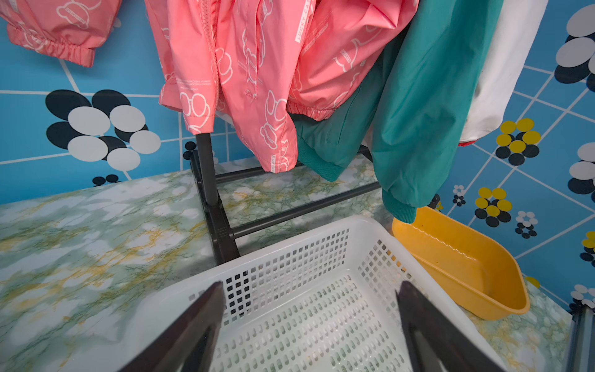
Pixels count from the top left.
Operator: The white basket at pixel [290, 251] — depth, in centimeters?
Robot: Roughly 30.6 centimeters
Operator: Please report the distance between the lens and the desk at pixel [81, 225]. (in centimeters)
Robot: Roughly 36.9 centimeters
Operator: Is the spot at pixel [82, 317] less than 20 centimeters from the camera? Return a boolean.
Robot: False
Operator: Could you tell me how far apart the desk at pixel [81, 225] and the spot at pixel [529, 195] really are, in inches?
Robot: Roughly 36.6 inches
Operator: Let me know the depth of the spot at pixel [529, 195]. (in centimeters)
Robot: Roughly 48.6 centimeters
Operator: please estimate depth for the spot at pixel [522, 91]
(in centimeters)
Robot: Roughly 46.4 centimeters
